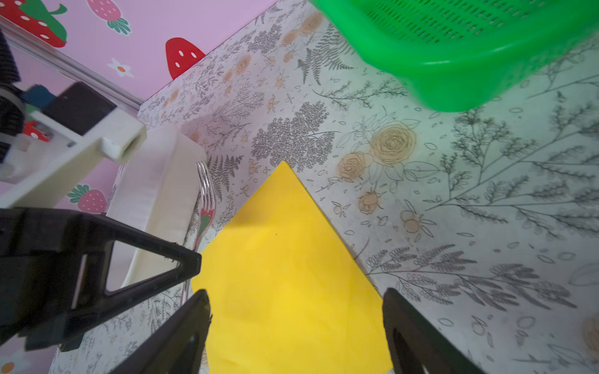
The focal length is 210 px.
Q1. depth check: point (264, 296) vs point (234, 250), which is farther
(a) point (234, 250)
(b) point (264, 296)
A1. a

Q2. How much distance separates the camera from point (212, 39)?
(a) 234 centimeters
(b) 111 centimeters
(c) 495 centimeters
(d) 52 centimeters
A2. d

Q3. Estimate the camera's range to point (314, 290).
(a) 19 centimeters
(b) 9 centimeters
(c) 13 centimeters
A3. a

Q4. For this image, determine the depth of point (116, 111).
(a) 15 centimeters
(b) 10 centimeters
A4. a

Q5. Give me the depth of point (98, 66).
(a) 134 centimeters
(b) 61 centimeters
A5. b

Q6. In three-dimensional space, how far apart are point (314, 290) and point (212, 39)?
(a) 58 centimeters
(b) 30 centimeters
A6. a

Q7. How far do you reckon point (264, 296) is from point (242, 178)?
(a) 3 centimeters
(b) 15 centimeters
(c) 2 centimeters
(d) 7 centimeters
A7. b

